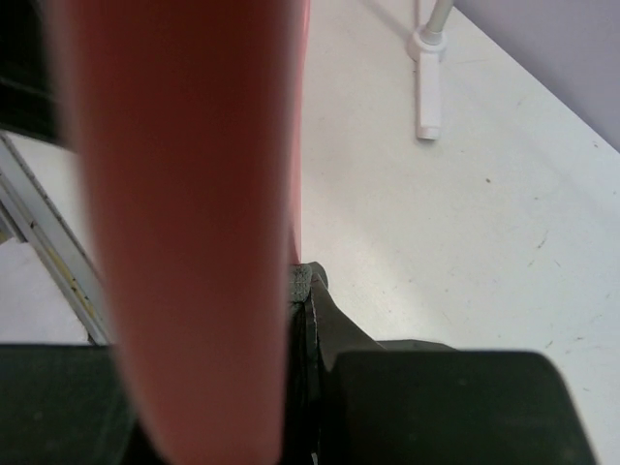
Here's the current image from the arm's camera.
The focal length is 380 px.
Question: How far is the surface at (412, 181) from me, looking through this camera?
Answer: approximately 52.3 cm

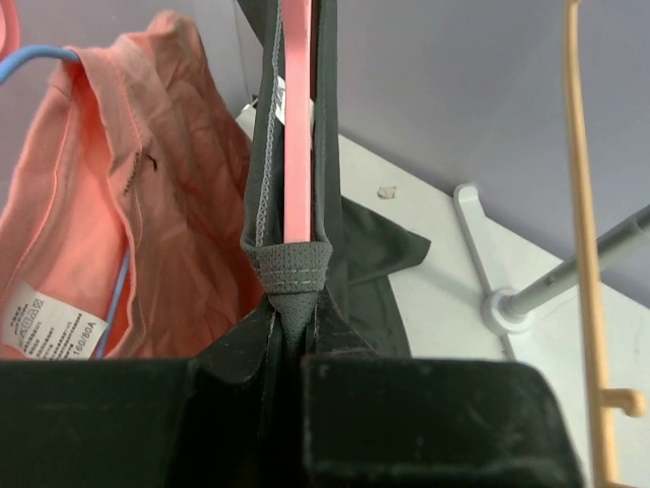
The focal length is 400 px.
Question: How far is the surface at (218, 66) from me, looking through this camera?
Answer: approximately 58.8 cm

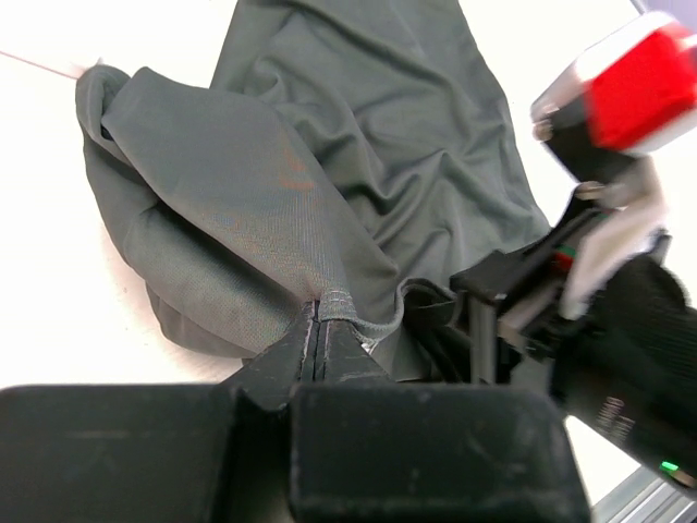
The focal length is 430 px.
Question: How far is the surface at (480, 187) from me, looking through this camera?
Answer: approximately 34.0 cm

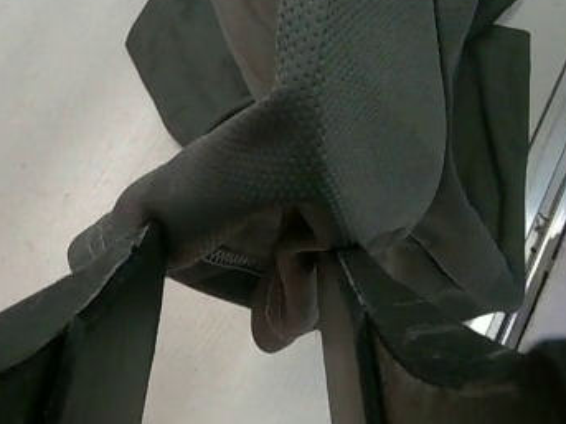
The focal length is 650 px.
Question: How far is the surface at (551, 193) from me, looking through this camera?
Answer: approximately 42.5 cm

